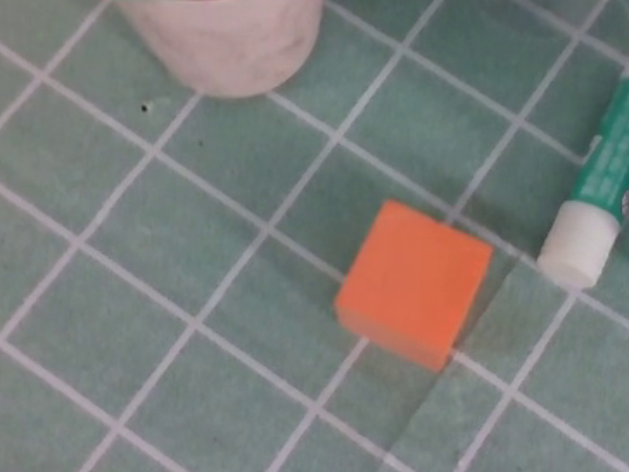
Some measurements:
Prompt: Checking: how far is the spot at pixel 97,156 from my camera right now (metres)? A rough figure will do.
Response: 0.38

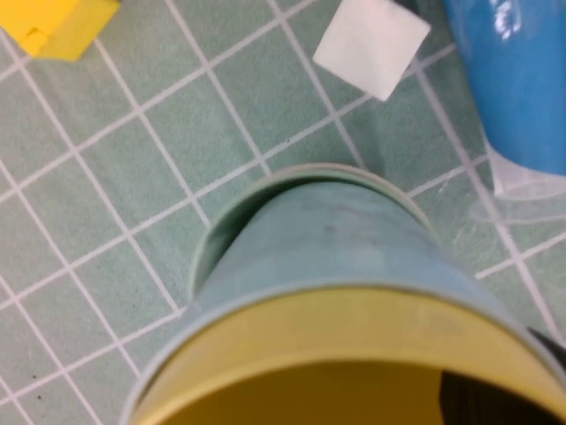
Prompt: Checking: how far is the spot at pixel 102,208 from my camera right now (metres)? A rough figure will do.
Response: 0.29

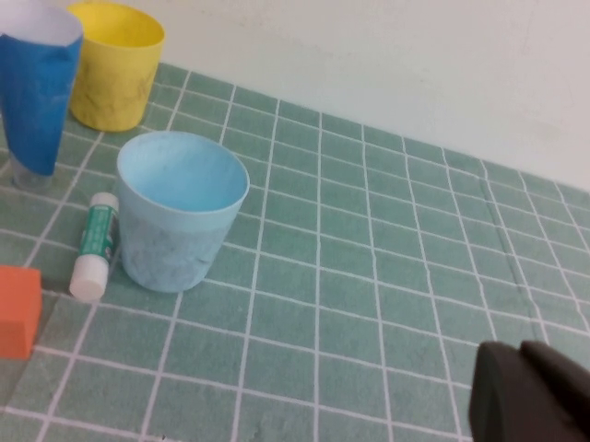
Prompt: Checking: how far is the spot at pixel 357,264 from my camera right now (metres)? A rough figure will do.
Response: 0.45

